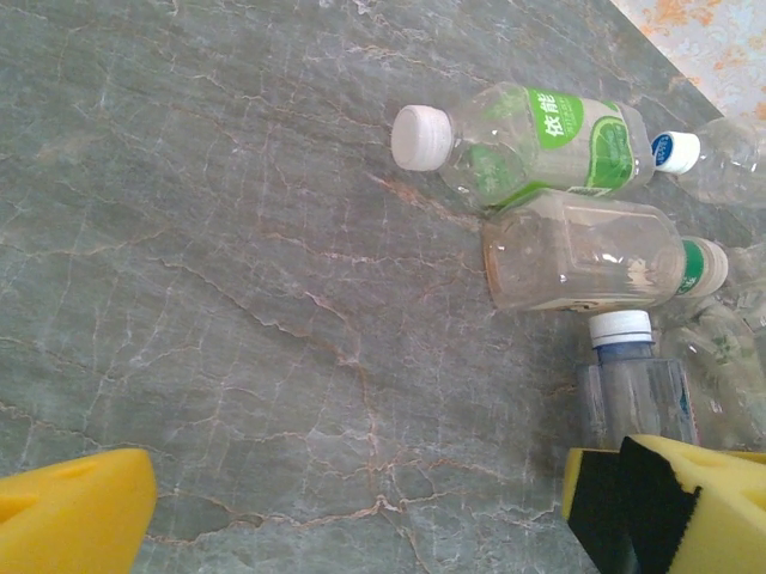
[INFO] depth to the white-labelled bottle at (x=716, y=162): 35.4 cm
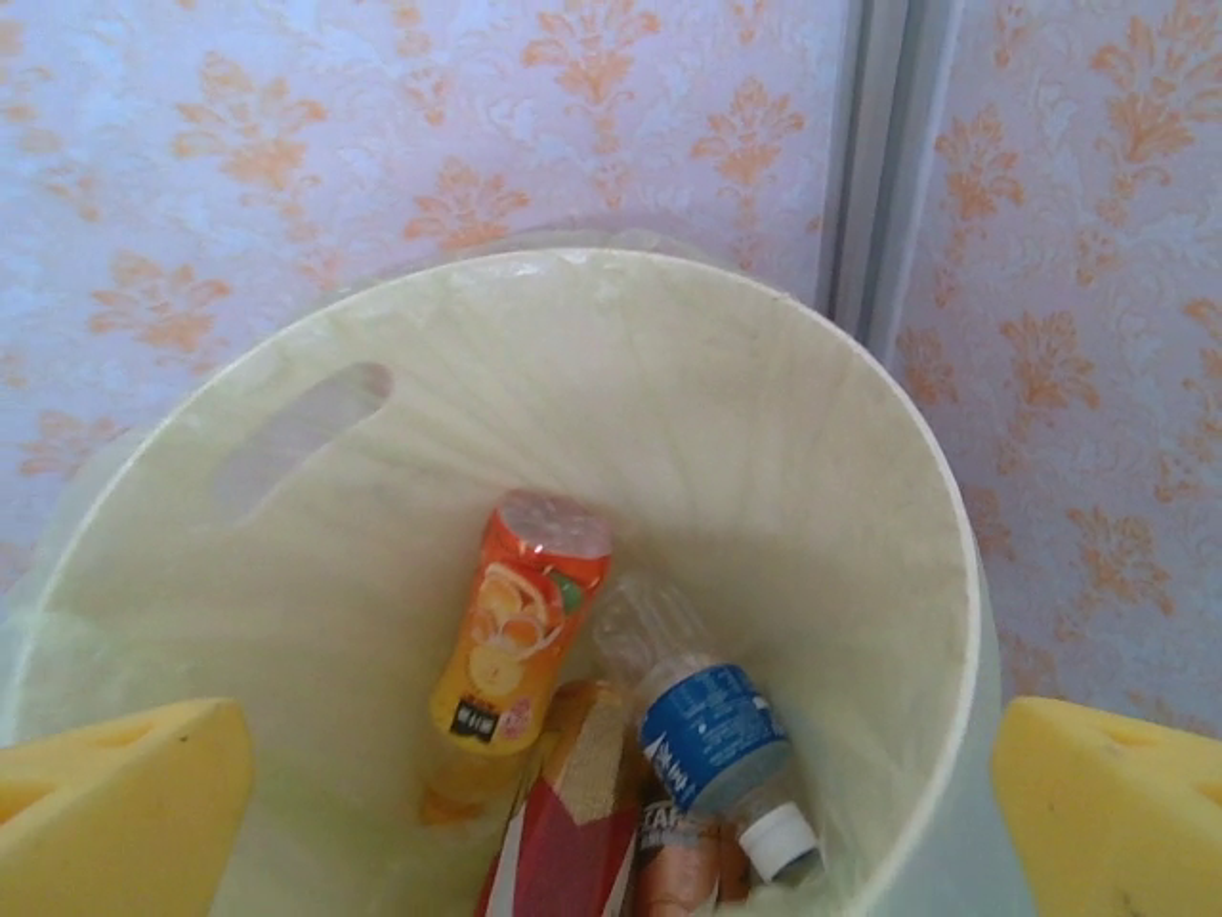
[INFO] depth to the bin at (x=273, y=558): 29.7 cm
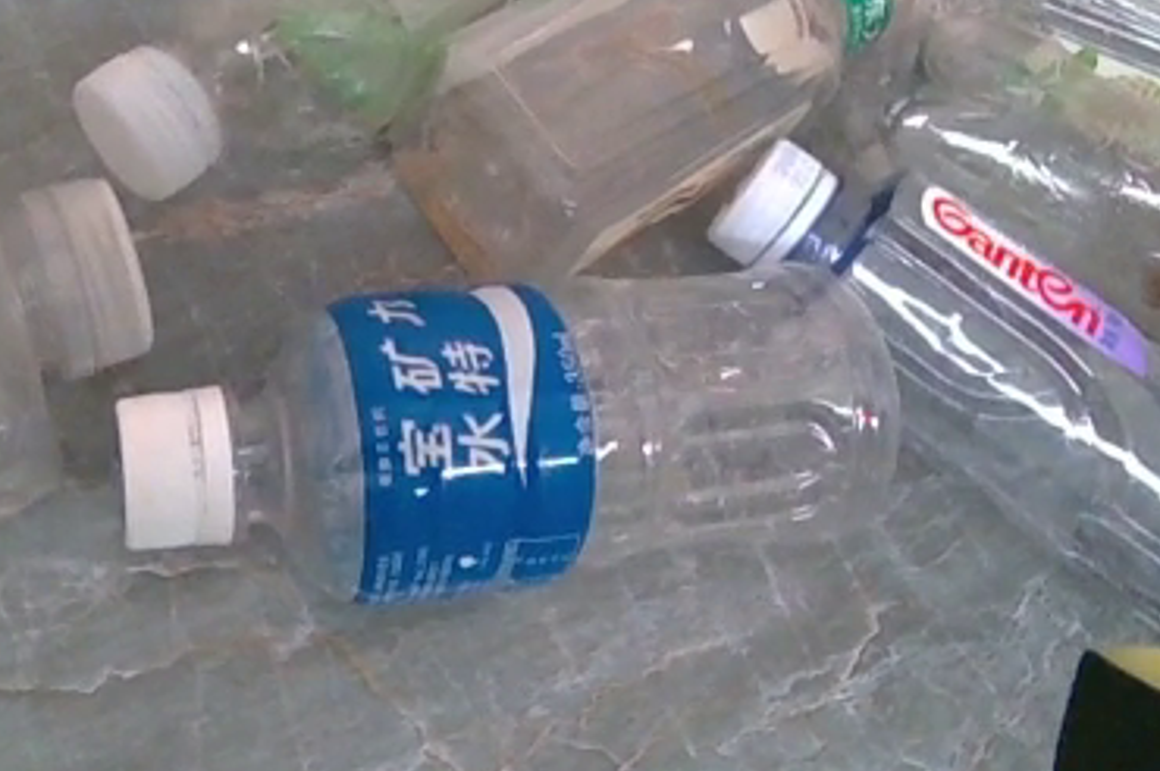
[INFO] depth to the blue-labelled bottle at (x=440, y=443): 22.8 cm
